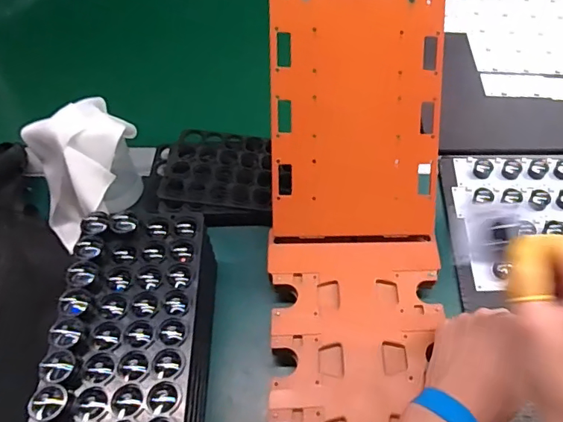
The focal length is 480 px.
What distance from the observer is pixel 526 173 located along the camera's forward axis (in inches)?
21.13

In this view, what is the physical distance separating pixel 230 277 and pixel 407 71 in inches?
10.52

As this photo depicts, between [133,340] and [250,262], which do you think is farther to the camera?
[250,262]

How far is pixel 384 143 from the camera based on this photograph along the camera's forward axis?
44.5cm

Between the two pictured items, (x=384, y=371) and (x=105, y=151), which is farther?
(x=105, y=151)

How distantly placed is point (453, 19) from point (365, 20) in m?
0.362

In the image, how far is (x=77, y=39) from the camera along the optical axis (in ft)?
3.000

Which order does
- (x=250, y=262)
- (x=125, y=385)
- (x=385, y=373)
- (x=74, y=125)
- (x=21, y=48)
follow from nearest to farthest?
1. (x=125, y=385)
2. (x=385, y=373)
3. (x=74, y=125)
4. (x=250, y=262)
5. (x=21, y=48)

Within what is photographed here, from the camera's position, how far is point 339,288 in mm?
450

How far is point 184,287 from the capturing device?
401 mm

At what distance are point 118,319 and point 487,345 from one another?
28.6 centimetres

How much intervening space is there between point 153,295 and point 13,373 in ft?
0.520

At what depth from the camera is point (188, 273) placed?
409mm

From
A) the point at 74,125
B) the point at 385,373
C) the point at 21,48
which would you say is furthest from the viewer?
the point at 21,48

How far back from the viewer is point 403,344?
0.418 meters

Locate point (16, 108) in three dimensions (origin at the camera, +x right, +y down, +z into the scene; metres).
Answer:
(-0.454, -0.183, 0.902)

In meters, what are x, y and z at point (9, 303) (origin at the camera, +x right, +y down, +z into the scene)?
(-0.239, 0.082, 0.474)

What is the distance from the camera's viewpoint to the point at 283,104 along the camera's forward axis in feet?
1.438

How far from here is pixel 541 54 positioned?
0.650 metres

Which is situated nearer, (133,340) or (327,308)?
(133,340)

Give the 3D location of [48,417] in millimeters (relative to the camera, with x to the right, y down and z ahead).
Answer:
(-146, 132, 339)

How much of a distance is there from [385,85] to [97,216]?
276 mm

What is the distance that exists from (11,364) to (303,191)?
0.961 feet
